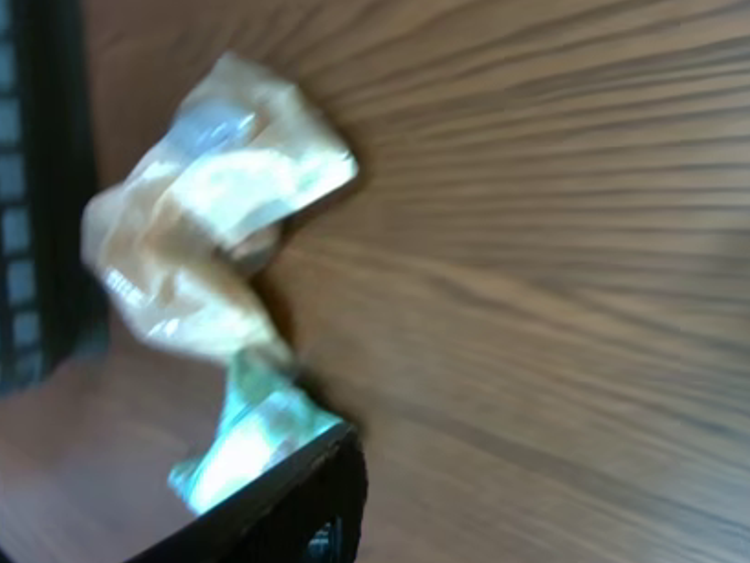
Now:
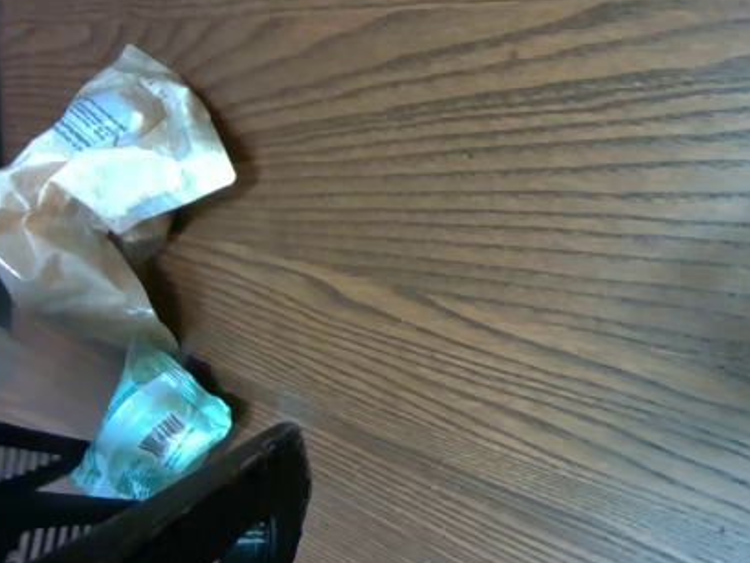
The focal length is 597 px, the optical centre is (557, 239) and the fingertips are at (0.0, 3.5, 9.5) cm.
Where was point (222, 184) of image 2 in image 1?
[339, 182]
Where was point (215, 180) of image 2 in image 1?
[331, 179]
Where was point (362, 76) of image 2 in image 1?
[483, 52]
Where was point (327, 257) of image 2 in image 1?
[450, 251]
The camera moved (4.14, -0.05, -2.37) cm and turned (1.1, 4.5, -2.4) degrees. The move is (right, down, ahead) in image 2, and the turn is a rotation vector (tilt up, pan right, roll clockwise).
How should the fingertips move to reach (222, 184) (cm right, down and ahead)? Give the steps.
In image 1: (339, 182)
Lens distortion: small
With the camera's turn undone = (339, 182) rotated by (-1.1, -4.5, 2.4) degrees = (287, 182)
Disparity in x = 287 − 222 = 65 px
Pixels from centre = 287 − 557 = -270 px
Depth = (focal length × move right − pixels from centre × move ahead) / disparity = (597 × 4.14 − (-270) × (-2.37)) / 65 = (2471.58 − 639.9) / 65 = 1831.68 / 65 = 28.2 cm
Right of the camera ≈ -16.0 cm
Down from the camera ≈ -2.6 cm
Offset = (right, down, depth) − fingertips = (-16.0, -2.6, 28.2) − (0.0, 3.5, 9.5) = (-16.0, -6.1, 18.7) cm
Would closing now pinch that exact spot? no
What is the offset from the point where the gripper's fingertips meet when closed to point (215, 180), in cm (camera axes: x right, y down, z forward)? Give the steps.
In image 1: (331, 179)
Lens distortion: small
With the camera's turn undone = (331, 179) rotated by (-1.1, -4.5, 2.4) degrees = (279, 178)
Disparity in x = 279 − 215 = 64 px
Pixels from centre = 279 − 557 = -278 px
Depth = (focal length × move right − pixels from centre × move ahead) / disparity = (597 × 4.14 − (-278) × (-2.37)) / 64 = (2471.58 − 658.86) / 64 = 1812.72 / 64 = 28.3 cm
Right of the camera ≈ -16.4 cm
Down from the camera ≈ -2.8 cm
Offset = (right, down, depth) − fingertips = (-16.4, -2.8, 28.3) − (0.0, 3.5, 9.5) = (-16.4, -6.3, 18.8) cm
Would closing now pinch that exact spot? no
